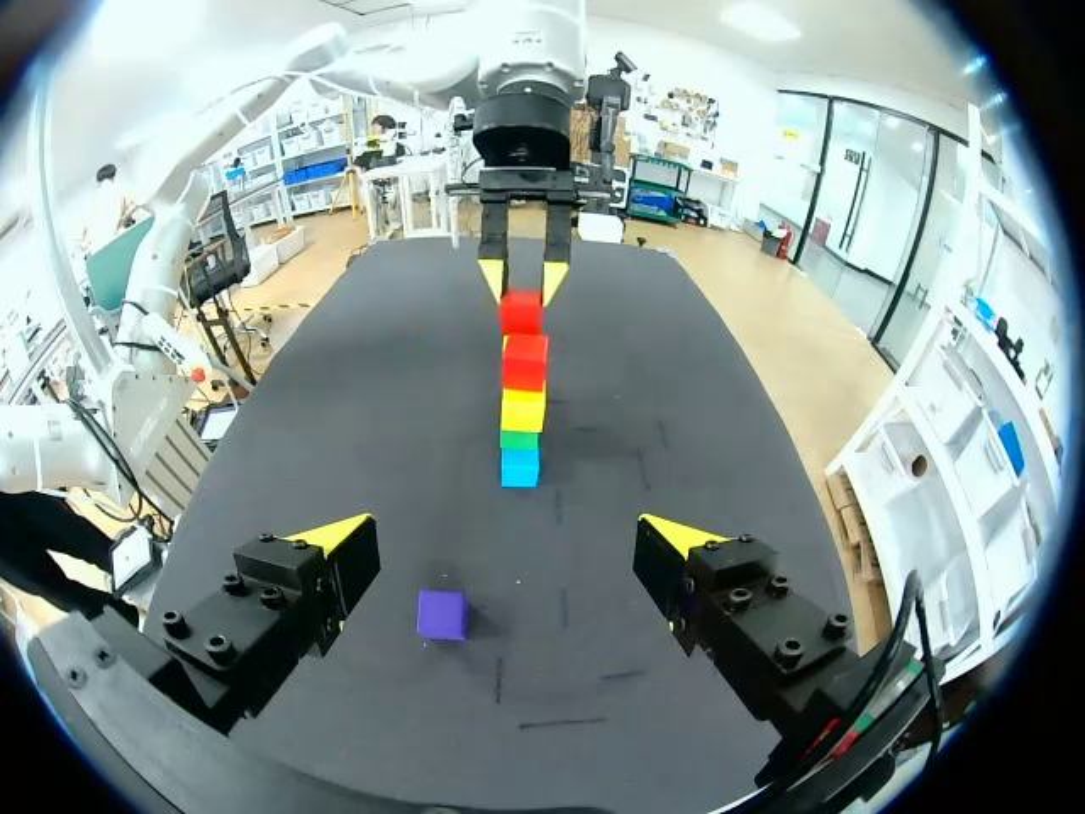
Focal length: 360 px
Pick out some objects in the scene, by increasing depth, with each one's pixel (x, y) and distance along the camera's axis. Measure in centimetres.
- purple cube: [441, 614]; 19.5 cm
- yellow cube: [523, 411]; 26.0 cm
- green cube: [509, 440]; 28.3 cm
- blue cube: [521, 468]; 28.6 cm
- white table: [716, 190]; 350.3 cm

